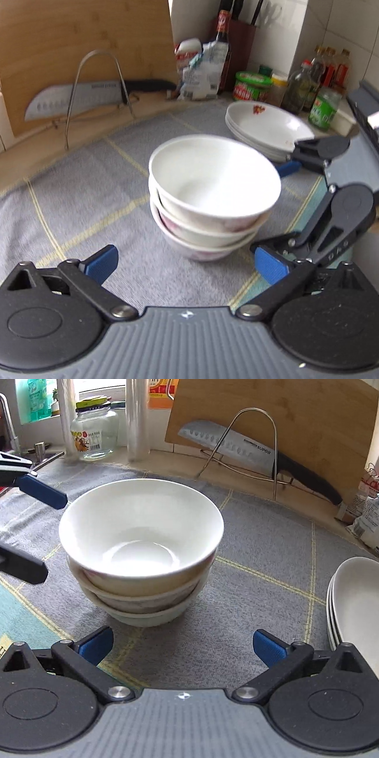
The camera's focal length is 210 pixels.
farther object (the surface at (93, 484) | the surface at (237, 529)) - The surface at (93, 484).
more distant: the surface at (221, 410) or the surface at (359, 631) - The surface at (221, 410).
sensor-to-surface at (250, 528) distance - 28.3 cm.
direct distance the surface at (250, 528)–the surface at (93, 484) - 26.4 cm.
